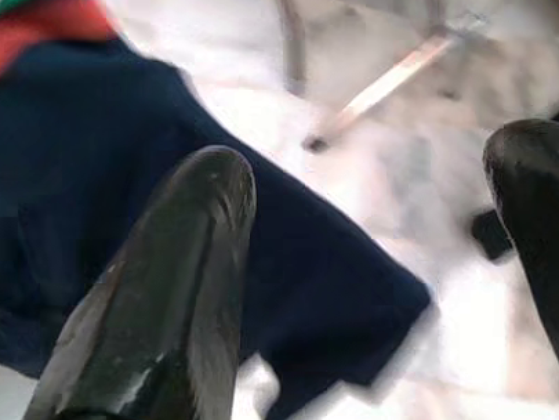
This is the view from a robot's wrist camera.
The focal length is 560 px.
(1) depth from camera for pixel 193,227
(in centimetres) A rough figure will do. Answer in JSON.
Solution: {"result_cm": 7}
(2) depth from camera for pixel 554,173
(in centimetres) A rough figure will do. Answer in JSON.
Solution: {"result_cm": 8}
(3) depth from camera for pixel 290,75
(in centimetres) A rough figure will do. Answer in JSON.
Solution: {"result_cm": 112}
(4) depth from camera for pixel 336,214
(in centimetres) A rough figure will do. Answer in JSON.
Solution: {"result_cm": 24}
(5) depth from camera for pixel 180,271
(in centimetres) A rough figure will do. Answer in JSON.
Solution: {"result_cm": 7}
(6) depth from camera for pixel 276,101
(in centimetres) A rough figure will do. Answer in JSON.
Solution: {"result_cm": 109}
